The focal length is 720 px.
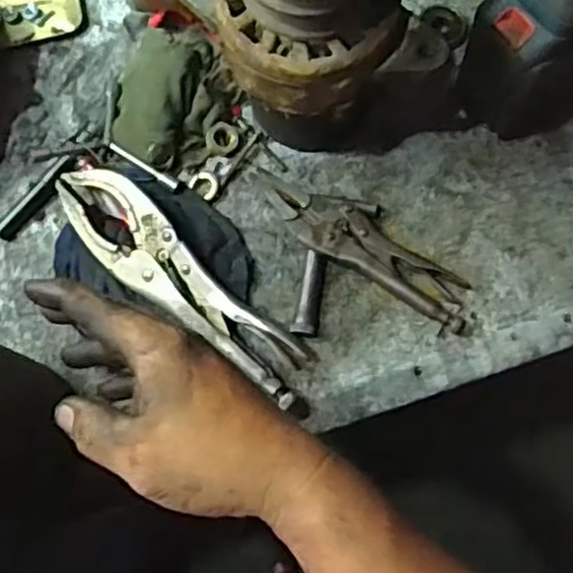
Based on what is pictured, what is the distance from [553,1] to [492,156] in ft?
0.568

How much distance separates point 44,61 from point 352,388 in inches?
16.77

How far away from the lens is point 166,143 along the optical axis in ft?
2.060

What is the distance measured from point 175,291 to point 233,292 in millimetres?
50

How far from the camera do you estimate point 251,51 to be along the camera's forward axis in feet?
1.633

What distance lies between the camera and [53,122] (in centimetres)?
67.1

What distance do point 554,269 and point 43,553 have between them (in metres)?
1.209

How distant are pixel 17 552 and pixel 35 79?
106.4cm

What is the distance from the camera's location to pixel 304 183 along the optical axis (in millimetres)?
641

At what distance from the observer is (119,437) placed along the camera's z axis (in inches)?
14.05

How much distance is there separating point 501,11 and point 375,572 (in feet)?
1.310

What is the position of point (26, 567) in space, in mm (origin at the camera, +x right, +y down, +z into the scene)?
(-491, 523, 1443)

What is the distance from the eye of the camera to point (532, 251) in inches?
24.32

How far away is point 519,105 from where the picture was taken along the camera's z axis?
0.573 m

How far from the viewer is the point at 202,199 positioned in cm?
63.1

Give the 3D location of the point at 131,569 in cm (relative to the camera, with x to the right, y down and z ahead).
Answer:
(-29.8, 54.0, 147.0)

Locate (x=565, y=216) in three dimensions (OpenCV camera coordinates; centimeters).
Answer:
(24.8, -6.4, 62.4)

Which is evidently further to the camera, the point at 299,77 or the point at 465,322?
the point at 465,322

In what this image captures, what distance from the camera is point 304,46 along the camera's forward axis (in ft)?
1.618
